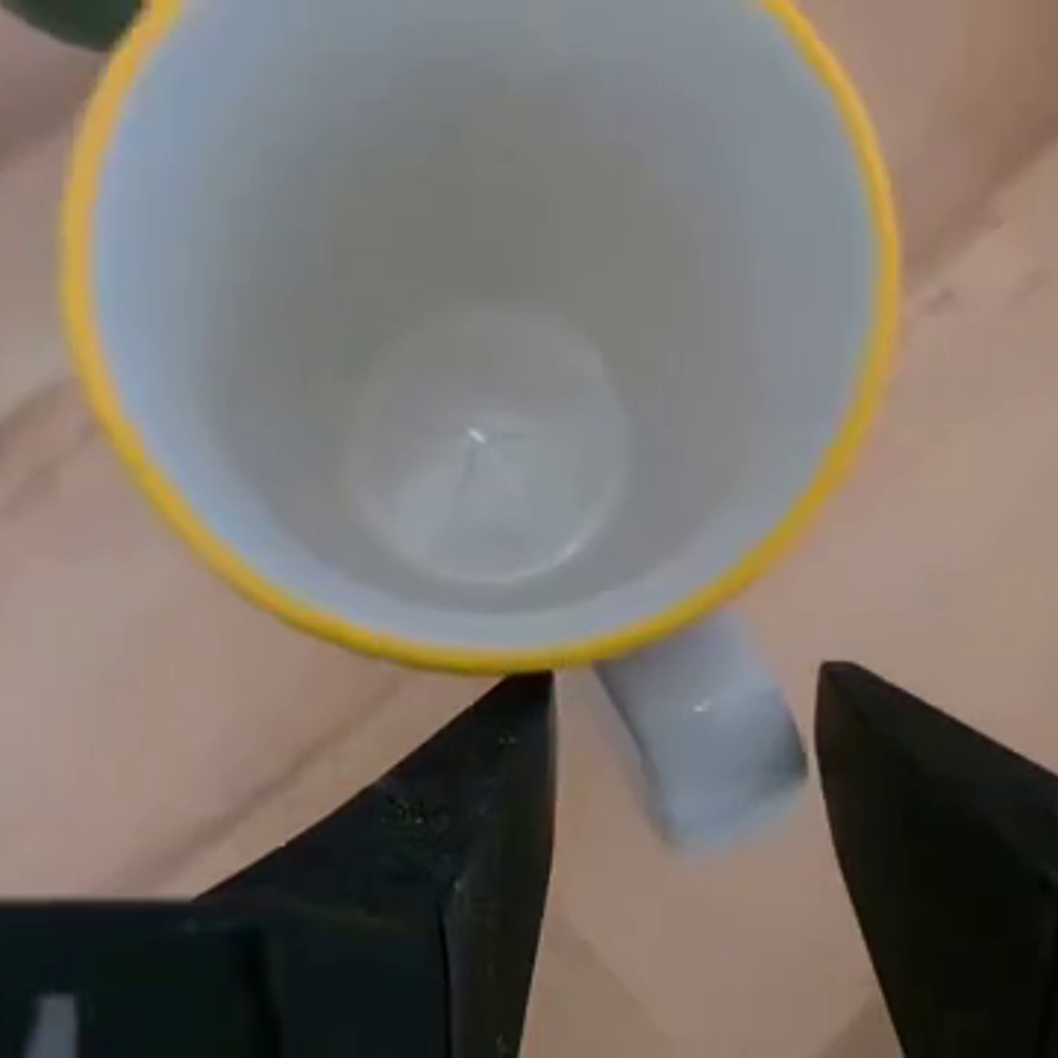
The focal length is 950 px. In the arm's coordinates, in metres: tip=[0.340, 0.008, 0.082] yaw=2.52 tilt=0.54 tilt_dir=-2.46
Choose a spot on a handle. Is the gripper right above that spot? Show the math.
Handle: pixel (715, 768)
Spot straight below the gripper: (702, 692)
Error right in the image: about 0.000 m
Error up in the image: about -0.009 m
Image right, in the arm's axes = (cos(yaw), sin(yaw)) = (cos(2.52), sin(2.52)) = (-0.813, 0.582)
Image up, in the arm's axes = (-sin(yaw), cos(yaw)) = (-0.582, -0.813)
Move = error right * image right + error up * image up = 0.000 * (-0.813, 0.582) + (-0.009) * (-0.582, -0.813) = (0.005, 0.007) m
New position = tip + move = (0.340, 0.008) + (0.005, 0.007) = (0.345, 0.015) m
Distance to move = sqrt(0.005^2 + 0.007^2) = 0.009 m
Lined up (within 0.02 m)? 0.009 < 0.02, so yes
